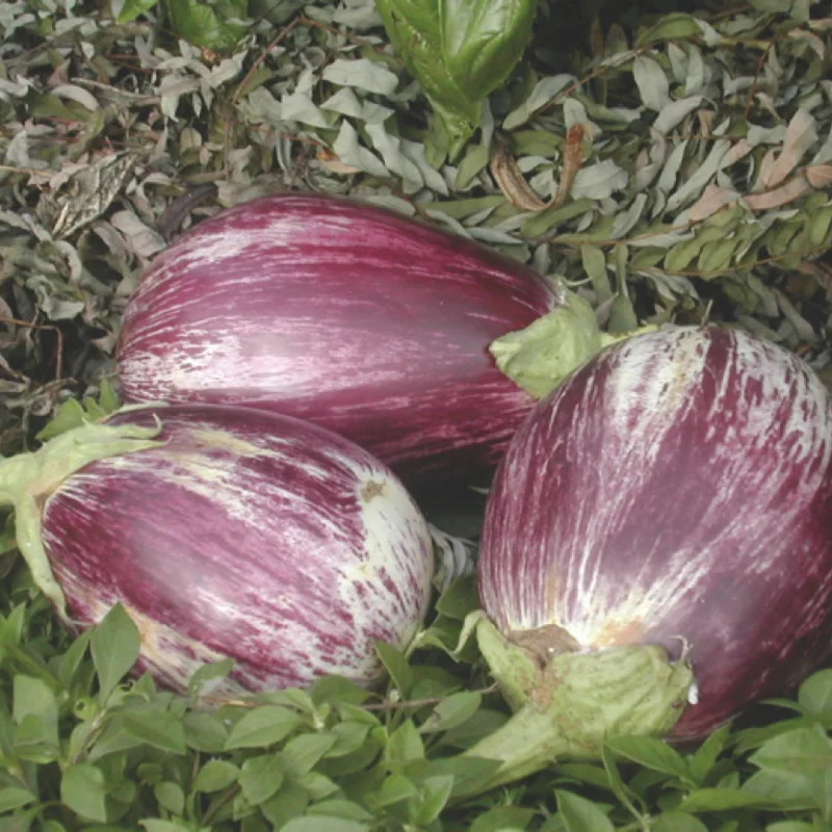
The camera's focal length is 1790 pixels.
How wide is the eggplant near (x=346, y=328), so I know how far to open the claw?
~8.4 centimeters

Can you estimate how wide the broad green leaf near (x=114, y=649) actually is?
~1.4 centimeters

camera to the broad green leaf near (x=114, y=649) distance pls
~51.3 centimeters

Which would the camera see as farther away: the eggplant calyx near (x=575, y=703) or the eggplant near (x=346, y=328)?
the eggplant

